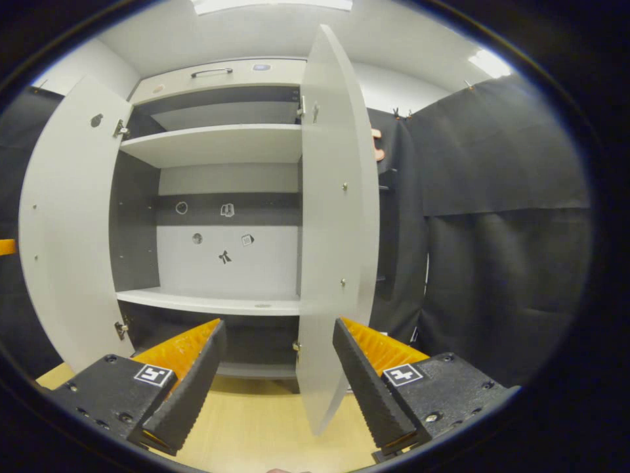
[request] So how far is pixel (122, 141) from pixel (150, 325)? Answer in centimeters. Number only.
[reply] 62.8
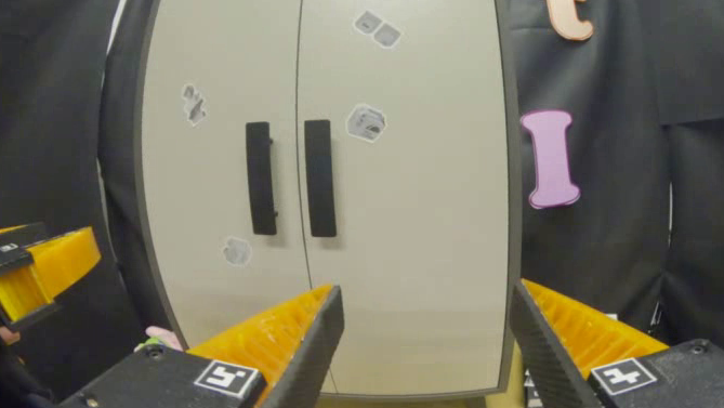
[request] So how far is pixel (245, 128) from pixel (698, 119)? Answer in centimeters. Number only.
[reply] 112.5
